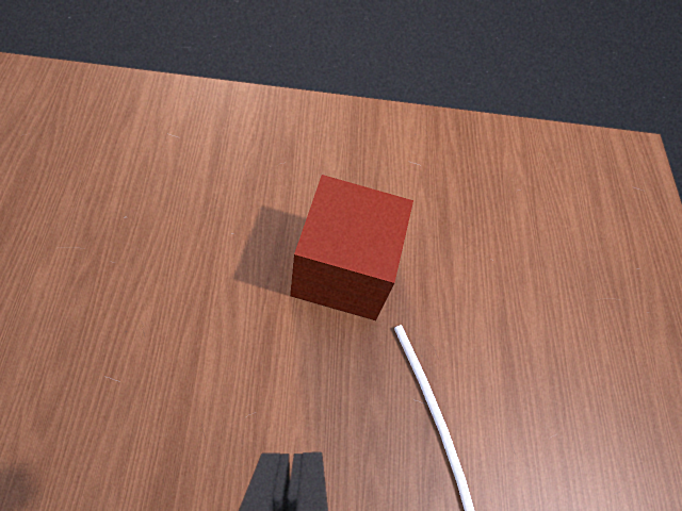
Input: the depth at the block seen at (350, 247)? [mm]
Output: 293
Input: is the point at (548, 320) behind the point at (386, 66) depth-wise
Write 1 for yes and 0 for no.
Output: 0
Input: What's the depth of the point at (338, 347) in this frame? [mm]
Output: 323
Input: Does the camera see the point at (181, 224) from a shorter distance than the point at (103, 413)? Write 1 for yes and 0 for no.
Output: 0
